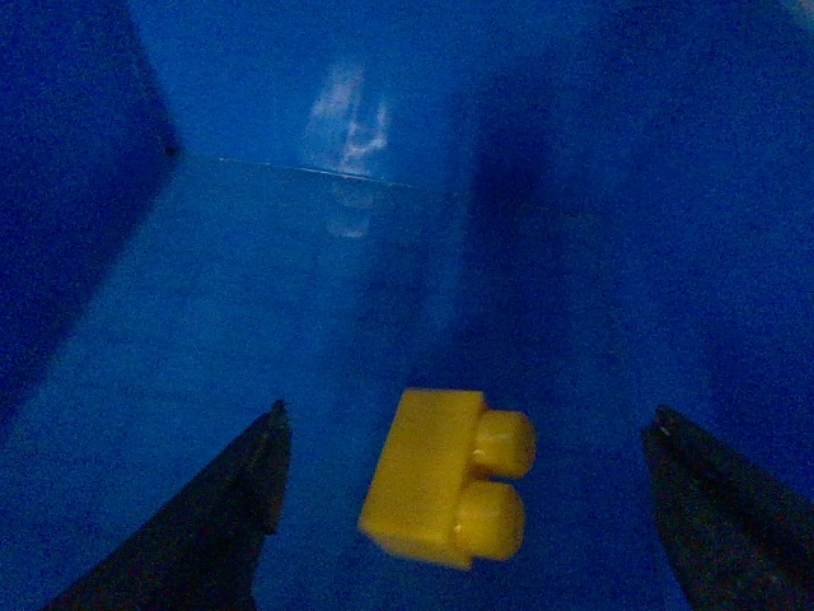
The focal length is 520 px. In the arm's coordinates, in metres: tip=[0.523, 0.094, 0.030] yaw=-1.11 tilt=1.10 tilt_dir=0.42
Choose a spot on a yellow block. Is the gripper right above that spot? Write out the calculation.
Yellow block: at (445, 477)
Where the gripper would land: (428, 525)
Offset right in the image ≈ 0.007 m
Offset up in the image ≈ 0.016 m
Image right, in the arm's axes = (cos(yaw), sin(yaw)) = (cos(-1.11), sin(-1.11)) = (0.445, -0.896)
Image up, in the arm's axes = (-sin(yaw), cos(yaw)) = (0.896, 0.445)
Move = offset right × image right + offset up × image up = 0.007 × (0.445, -0.896) + 0.016 × (0.896, 0.445) = (0.017, 0.001) m
Goal = tip + move = (0.523, 0.094) + (0.017, 0.001) = (0.540, 0.095) m
Distance to move = √(0.017² + 0.001²) = 0.017 m
Lined up (within 0.02 m)? 0.017 < 0.02, so yes
